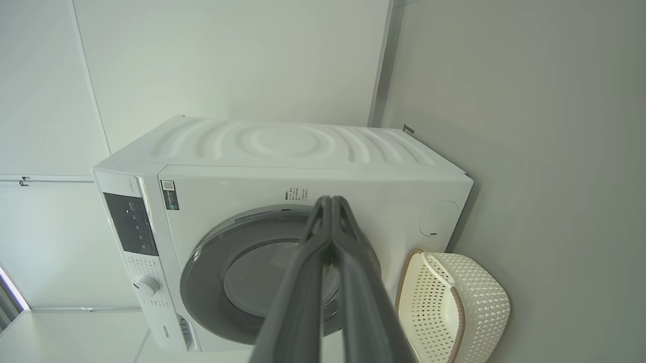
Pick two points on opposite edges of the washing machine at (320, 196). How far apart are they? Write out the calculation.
True size ~ 85.0 cm
Edges: (124, 263), (440, 156)
Size in the image = sqrt((440 - 124)**2 + (263 - 156)**2) = 334 px
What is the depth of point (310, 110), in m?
1.098
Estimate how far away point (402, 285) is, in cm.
69.0
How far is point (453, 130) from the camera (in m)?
0.679
